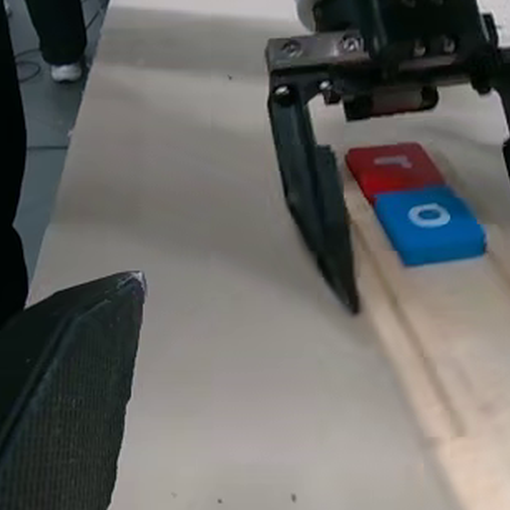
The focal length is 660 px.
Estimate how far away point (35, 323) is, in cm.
7.5
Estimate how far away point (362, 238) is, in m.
0.225
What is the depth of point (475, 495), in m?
0.157
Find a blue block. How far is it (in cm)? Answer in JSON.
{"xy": [429, 225], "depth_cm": 22.4}
